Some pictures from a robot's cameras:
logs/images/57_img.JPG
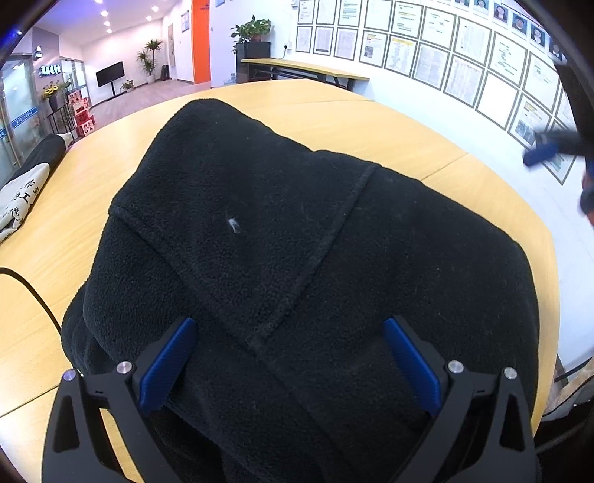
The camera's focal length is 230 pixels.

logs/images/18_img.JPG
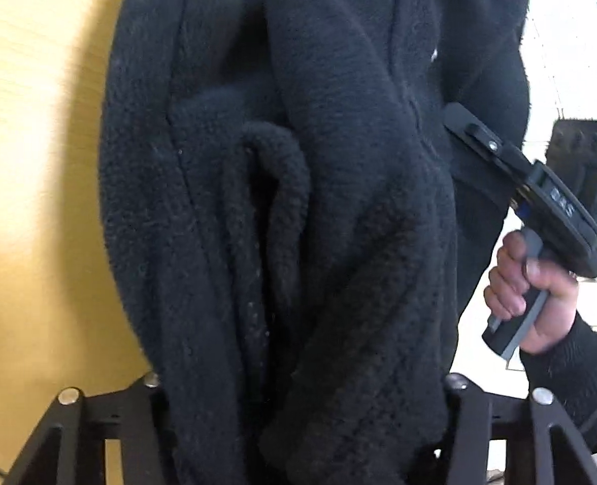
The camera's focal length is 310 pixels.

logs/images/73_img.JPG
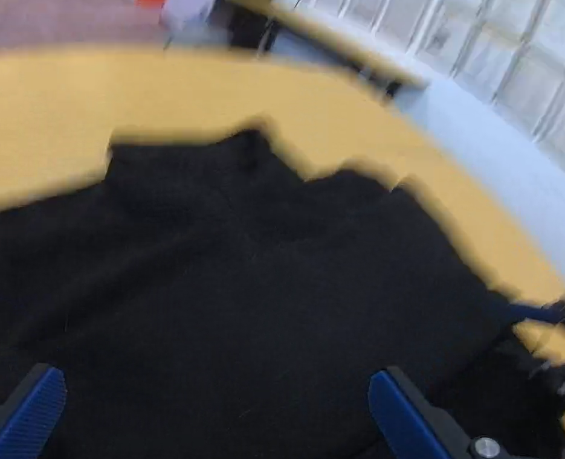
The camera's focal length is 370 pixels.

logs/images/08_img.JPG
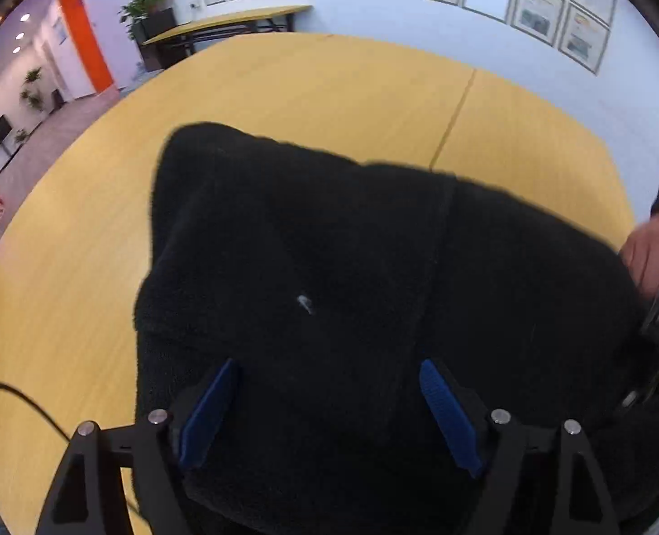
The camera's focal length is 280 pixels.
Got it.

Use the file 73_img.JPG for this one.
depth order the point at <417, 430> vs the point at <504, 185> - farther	the point at <504, 185>
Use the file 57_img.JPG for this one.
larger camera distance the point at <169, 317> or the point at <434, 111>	the point at <434, 111>
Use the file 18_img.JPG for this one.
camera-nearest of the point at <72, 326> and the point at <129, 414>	the point at <129, 414>
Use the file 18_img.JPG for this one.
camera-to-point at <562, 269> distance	17.6 cm
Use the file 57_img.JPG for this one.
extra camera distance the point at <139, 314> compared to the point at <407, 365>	2.5 cm
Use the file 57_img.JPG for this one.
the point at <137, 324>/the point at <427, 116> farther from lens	the point at <427, 116>
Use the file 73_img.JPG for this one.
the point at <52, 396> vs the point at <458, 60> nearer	the point at <52, 396>
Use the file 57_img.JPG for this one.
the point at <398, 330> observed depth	9.0 cm
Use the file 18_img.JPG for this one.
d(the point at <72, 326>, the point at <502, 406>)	19.3 cm
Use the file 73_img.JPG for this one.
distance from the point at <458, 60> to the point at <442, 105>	23.5 cm
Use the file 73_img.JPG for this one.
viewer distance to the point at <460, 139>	151.6 cm
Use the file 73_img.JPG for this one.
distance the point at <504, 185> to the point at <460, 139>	28.9 cm
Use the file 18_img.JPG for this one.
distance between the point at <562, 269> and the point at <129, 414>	27.5 cm
